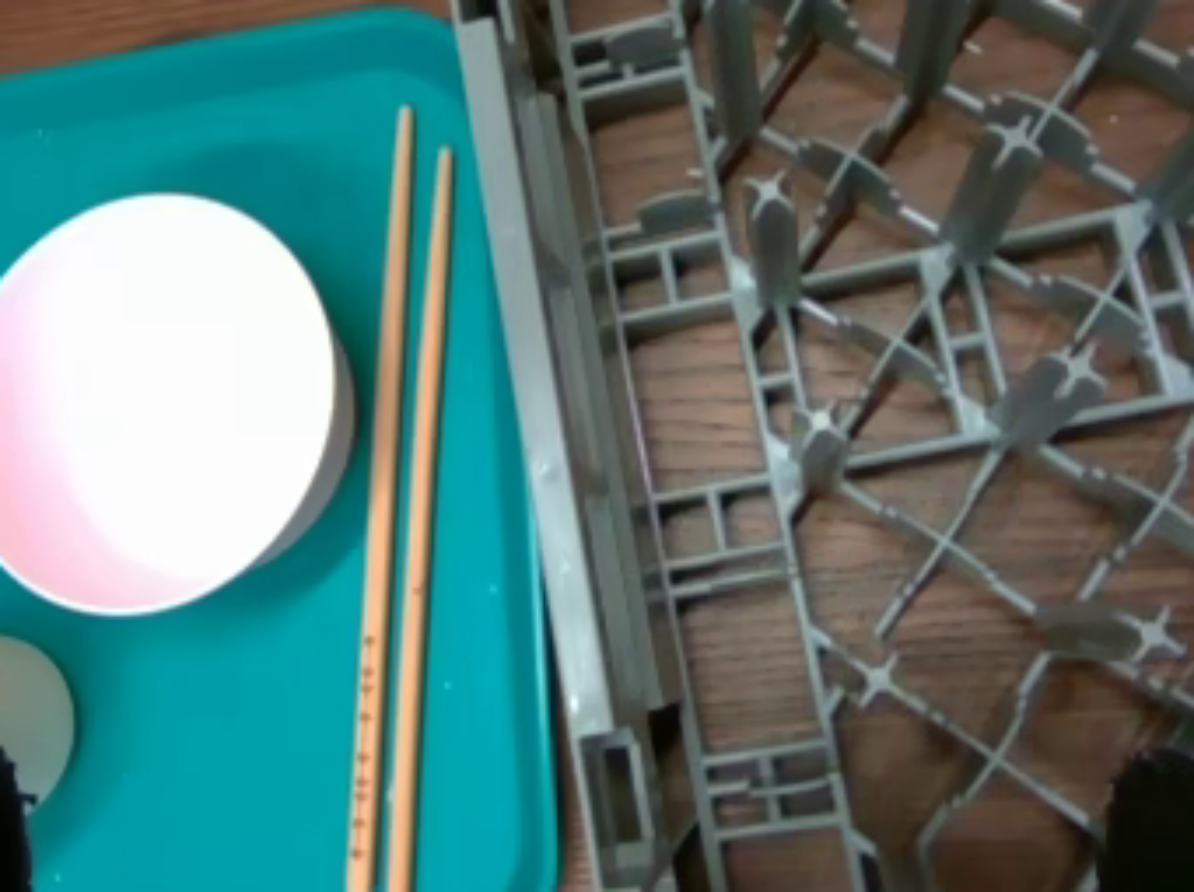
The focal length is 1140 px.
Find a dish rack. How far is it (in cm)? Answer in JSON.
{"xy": [1080, 110], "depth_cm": 32.8}
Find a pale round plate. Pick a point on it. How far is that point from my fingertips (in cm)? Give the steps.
Where the fingertips would meet: at (558, 807), depth ≈ 9.5 cm
Pale round plate: at (155, 379), depth ≈ 36.0 cm
Forward = object depth − fingertip depth = 36.0 − 9.5 = 26.5 cm
Right of the fingertips ≈ -12.8 cm
Down from the fingertips ≈ -3.8 cm
Distance = √(forward² + right² + down²) = √(26.5² + (-12.8)² + (-3.8)²) = 29.7 cm
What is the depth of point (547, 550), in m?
0.234
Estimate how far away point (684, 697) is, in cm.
30.7
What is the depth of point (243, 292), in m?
0.345
